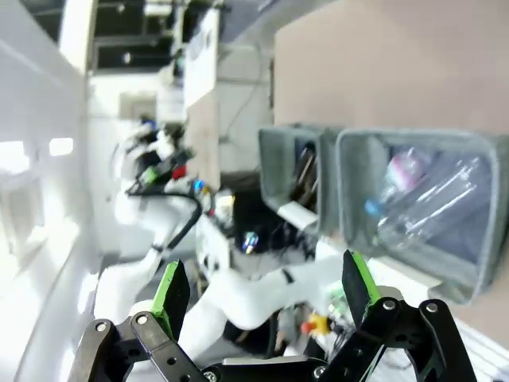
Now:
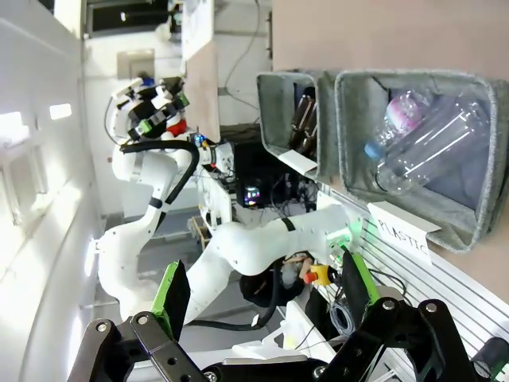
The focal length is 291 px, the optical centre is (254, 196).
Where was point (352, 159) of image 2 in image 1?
[353, 215]
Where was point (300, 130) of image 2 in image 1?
[300, 183]
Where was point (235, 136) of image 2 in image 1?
[234, 183]
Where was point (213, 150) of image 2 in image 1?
[213, 197]
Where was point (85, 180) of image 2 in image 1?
[83, 217]
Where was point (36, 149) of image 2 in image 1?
[36, 182]
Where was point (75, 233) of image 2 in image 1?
[71, 268]
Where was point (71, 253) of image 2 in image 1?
[66, 289]
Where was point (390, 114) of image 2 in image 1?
[392, 172]
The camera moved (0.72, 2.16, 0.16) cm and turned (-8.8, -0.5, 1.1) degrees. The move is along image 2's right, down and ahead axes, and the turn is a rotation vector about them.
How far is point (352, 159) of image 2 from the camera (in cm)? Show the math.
Same point in image 1: (353, 215)
Lens distortion: small
Without the rotation = (353, 215) rotated by (8.8, 0.5, -1.1) degrees = (356, 168)
Shift in y = 168 - 159 = 9 px, too small to triangulate
Depth ~ 50.9 cm
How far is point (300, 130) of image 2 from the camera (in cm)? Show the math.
Same point in image 1: (300, 183)
Lens distortion: small
Without the rotation = (300, 183) rotated by (8.8, 0.5, -1.1) degrees = (303, 137)
Shift in y = 137 - 130 = 7 px, too small to triangulate
Depth ~ 72.6 cm
